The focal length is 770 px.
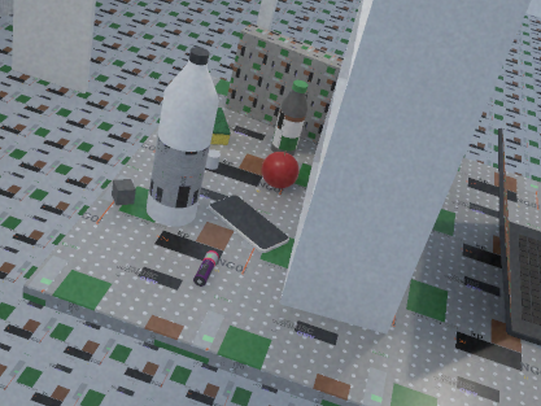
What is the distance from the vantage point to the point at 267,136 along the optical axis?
1.646 m

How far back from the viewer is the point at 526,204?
1.655 meters

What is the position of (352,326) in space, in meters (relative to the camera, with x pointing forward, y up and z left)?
(1.224, -0.196, -0.130)

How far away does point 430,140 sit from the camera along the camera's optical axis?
1.028 metres

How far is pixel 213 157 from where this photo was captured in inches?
58.28

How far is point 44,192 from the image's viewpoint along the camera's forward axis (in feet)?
8.777

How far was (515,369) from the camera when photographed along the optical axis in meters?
1.227

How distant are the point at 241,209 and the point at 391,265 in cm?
34.9

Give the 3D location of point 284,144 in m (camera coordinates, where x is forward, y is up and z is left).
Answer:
(1.577, 0.120, -0.029)

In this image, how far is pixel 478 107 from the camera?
0.991 meters

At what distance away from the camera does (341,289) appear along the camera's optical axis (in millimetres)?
1192

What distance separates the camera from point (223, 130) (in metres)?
1.564

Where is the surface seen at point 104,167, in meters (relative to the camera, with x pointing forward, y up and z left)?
(2.871, 0.131, 0.620)
